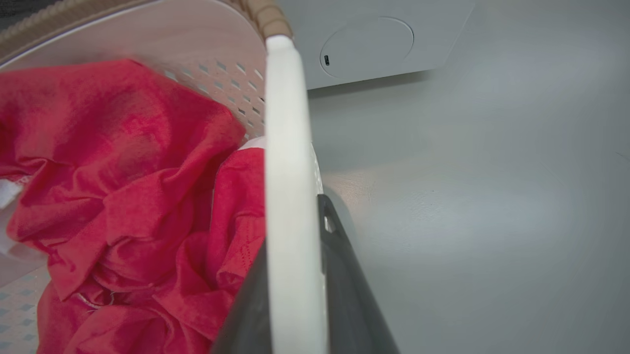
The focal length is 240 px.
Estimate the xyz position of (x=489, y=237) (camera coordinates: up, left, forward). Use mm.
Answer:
(-50, -212, 289)

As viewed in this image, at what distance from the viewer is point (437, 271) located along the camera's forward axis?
0.30 m

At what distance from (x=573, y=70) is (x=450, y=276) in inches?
12.27

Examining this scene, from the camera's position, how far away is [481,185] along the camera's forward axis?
301 millimetres

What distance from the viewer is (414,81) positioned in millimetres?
343

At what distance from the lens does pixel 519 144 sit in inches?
11.70

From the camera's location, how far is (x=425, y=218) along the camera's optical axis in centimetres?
31.1

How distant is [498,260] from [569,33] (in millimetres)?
320

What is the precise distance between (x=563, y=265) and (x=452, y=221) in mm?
127

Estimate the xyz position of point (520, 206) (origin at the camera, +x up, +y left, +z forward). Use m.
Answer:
(-0.012, -0.250, 0.286)

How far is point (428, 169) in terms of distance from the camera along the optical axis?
0.32 meters

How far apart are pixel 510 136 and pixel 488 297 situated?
20.2cm

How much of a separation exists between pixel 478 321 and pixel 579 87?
0.32 m

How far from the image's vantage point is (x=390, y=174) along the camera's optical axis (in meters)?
0.33

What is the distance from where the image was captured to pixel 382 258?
1.035ft

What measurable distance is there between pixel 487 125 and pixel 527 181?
0.278ft

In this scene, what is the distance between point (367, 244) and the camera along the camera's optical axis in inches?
12.64

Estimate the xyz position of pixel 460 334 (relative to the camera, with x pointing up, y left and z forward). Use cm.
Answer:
(-16.2, -16.9, 27.4)
